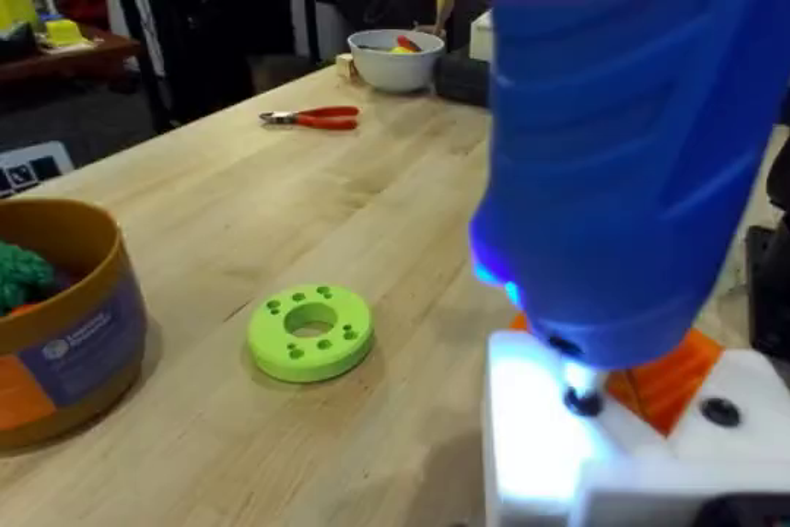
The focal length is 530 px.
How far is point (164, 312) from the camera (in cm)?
41.4
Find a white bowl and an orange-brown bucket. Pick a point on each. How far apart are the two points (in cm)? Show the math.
White bowl: pixel (395, 72), depth ≈ 81.2 cm
Orange-brown bucket: pixel (73, 341), depth ≈ 29.0 cm
Offset in the image plane ≈ 35.6 cm
Depth offset = 81.2 - 29.0 = 52.2 cm
Total distance = √(offset in the image plane² + depth offset²) = √(35.6² + 52.2²) = 63.2 cm
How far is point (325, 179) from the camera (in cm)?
60.9
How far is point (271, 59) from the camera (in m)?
2.388
